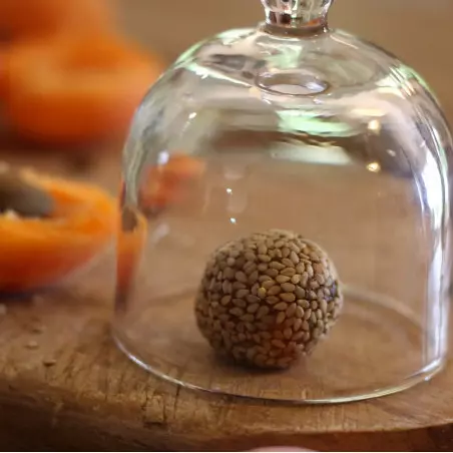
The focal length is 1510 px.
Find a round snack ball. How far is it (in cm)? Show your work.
Pixel: (268, 299)
Edge pixels: (199, 328), (334, 270)
Apparent span = √((334 - 199)² + (328 - 270)²) = 147 px
Real span ≈ 2.7 cm
Distance from the camera = focal length · real span / apparent span = 1510 · 2.7 / 147 = 27.7 cm
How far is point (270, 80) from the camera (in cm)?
29.1
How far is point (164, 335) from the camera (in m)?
0.299
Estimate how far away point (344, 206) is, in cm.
35.8
